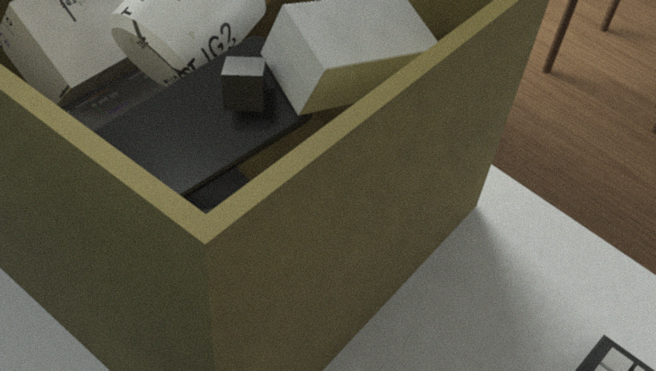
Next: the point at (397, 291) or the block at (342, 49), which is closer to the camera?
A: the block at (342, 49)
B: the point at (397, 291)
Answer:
A
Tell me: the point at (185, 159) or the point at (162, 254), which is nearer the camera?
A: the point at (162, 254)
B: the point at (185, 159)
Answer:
A
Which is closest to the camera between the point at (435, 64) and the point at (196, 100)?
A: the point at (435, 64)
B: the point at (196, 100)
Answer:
A
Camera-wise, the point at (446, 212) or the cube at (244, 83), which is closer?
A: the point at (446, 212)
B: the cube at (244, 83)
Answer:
B
